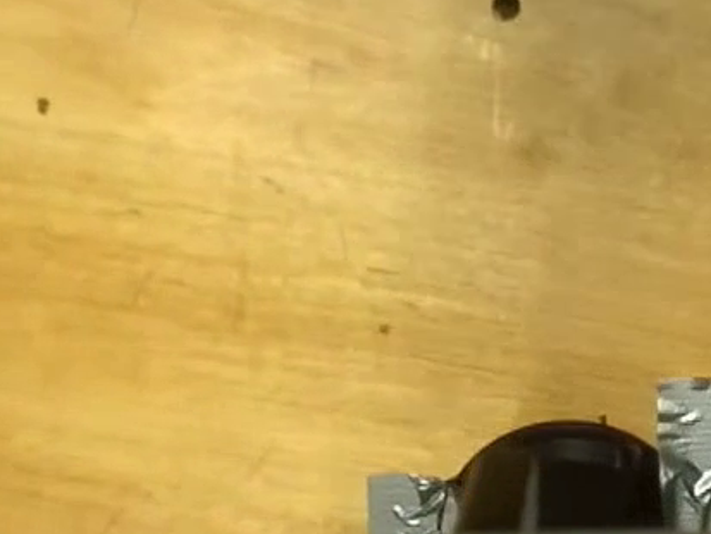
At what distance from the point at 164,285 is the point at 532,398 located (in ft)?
0.47

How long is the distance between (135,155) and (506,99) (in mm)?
134

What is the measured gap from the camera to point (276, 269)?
487 mm

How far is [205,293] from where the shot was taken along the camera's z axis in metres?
0.50

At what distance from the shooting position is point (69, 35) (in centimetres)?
46.6

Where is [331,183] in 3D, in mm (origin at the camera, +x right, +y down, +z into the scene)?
(-7, -30, 469)

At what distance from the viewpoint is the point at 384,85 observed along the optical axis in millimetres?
451

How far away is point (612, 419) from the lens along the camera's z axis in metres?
0.49

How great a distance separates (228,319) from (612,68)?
17.4 cm

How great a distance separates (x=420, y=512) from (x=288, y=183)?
146mm

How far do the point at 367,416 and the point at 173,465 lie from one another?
8.2 centimetres

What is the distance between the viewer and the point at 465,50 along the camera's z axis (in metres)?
0.44

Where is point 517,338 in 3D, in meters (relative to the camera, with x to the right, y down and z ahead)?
(0.061, 0.027, 0.481)

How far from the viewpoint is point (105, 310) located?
506mm

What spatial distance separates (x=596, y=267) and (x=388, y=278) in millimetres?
78

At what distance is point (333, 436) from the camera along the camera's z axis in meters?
0.51

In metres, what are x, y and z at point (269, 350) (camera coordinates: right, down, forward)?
(-0.031, 0.032, 0.501)

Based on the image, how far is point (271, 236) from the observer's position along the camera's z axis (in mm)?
482
